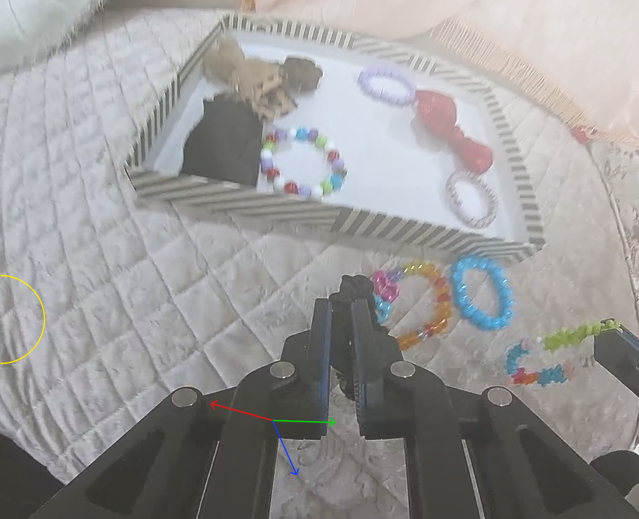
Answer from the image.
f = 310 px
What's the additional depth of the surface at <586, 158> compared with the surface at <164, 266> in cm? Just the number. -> 21.4
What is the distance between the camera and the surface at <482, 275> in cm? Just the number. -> 23.3
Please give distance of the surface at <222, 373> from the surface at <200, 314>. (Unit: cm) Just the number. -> 3.8
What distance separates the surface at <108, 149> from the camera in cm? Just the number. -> 21.1
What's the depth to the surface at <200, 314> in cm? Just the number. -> 18.0
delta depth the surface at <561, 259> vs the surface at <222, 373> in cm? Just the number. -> 9.7
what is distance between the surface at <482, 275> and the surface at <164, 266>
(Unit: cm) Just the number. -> 23.6
